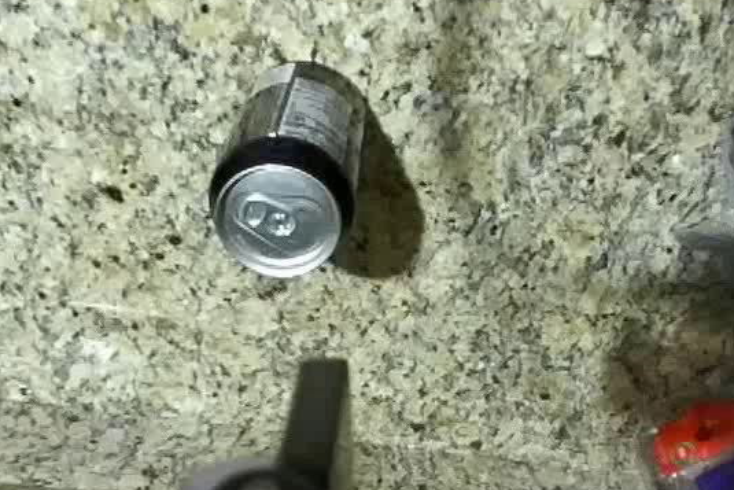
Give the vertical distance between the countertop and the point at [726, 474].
4.7 cm

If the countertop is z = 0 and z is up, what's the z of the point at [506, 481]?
2.1 cm

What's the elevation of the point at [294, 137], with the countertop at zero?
10.3 cm

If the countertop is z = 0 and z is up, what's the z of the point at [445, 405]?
0.0 cm

